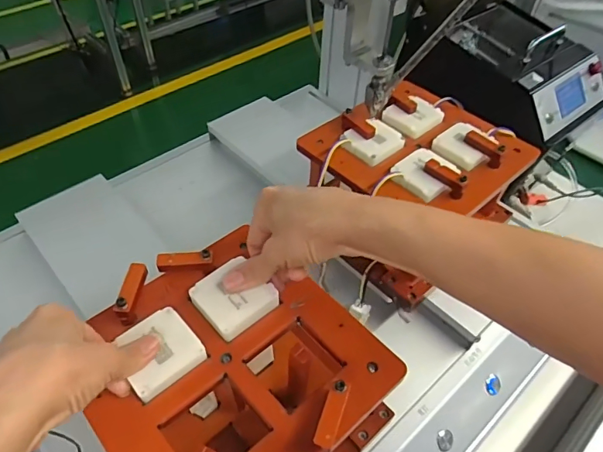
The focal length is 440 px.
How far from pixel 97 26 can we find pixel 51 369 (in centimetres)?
234.2

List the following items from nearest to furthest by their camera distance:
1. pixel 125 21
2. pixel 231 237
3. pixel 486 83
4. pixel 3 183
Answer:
1. pixel 231 237
2. pixel 486 83
3. pixel 3 183
4. pixel 125 21

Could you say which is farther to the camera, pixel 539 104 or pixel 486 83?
pixel 486 83

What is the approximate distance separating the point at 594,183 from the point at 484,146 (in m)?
0.713

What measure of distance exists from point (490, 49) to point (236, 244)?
0.562 m

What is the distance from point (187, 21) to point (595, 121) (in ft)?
6.415

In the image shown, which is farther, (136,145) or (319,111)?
(136,145)

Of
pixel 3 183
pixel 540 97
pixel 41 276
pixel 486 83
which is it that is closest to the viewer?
pixel 41 276

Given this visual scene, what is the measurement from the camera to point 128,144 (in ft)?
7.239

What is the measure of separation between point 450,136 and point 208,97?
2075 millimetres

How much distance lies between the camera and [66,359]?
22.2 cm

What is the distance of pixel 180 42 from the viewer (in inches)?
90.42

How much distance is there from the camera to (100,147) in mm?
2137

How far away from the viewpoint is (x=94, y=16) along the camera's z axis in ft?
6.960

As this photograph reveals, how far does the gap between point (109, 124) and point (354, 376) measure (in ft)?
7.046

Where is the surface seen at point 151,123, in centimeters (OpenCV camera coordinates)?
(-76.0, -51.2, 226.0)

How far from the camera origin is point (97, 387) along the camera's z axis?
238 mm

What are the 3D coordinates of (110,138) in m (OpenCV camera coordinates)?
(-0.926, -0.415, 2.154)

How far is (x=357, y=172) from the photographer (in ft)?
1.450

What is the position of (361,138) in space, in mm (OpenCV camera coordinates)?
(61, -88, 460)

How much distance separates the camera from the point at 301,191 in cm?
30.5

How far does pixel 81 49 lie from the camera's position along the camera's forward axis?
1.947 meters
